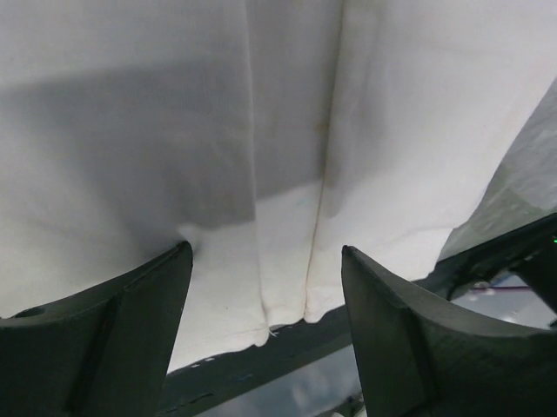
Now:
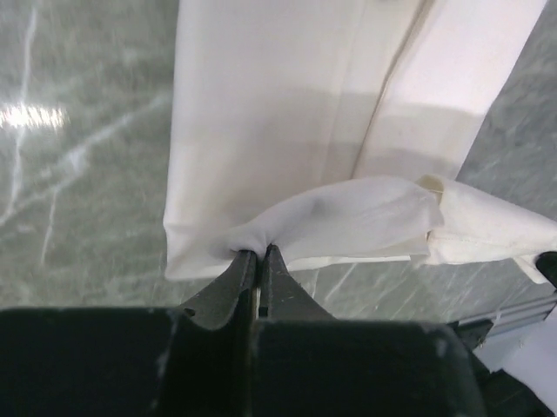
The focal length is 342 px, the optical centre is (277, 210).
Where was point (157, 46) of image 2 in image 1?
out of view
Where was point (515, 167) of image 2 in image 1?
out of view
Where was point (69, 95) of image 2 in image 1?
out of view
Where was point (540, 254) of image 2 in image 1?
moved
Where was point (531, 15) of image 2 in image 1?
out of view
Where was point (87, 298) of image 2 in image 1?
out of view
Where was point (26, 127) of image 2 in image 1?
out of view
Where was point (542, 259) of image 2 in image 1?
moved
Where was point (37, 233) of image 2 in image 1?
out of view
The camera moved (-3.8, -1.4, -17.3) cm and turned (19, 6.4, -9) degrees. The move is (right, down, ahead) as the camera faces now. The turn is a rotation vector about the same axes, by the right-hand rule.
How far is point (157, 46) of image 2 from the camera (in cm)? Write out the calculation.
Same point in image 1: out of view, so can't triangulate
Estimated depth ≈ 17.8 cm
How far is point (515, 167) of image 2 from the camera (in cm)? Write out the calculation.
Same point in image 1: out of view, so can't triangulate
Estimated depth ≈ 35.4 cm
